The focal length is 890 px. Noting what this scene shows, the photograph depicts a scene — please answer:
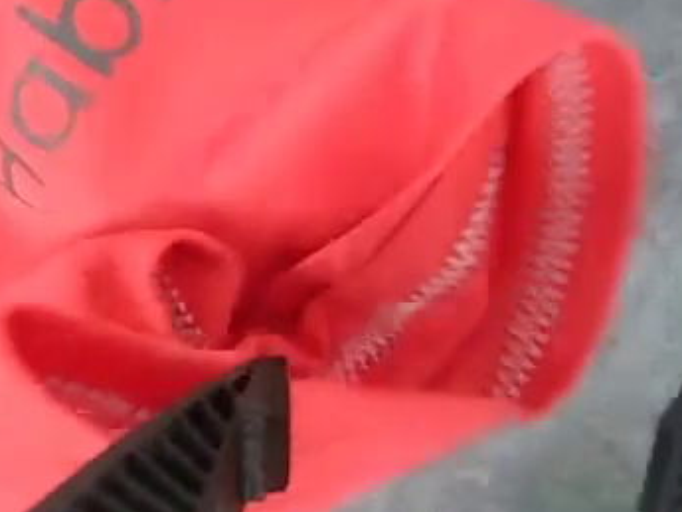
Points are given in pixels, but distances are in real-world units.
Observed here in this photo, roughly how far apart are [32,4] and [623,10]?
0.114 metres

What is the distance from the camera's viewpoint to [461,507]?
0.712 feet

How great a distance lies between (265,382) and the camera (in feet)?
0.410

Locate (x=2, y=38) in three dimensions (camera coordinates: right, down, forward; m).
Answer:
(-0.059, -0.038, 0.156)

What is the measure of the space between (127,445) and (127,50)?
0.257ft

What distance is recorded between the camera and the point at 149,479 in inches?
4.03

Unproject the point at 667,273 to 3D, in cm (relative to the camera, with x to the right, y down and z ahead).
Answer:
(7.3, 0.4, 20.0)

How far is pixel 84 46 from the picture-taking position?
15.6cm

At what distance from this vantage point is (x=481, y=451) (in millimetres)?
212

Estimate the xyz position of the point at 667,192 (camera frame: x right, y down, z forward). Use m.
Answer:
(0.071, -0.014, 0.194)

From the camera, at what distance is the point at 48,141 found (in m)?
0.161

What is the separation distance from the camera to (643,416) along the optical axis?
21.2cm

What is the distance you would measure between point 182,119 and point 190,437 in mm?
69

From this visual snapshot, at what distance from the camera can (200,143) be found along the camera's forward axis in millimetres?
160

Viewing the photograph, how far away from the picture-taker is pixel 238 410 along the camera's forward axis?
0.390ft

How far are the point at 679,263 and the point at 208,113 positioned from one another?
0.363 feet
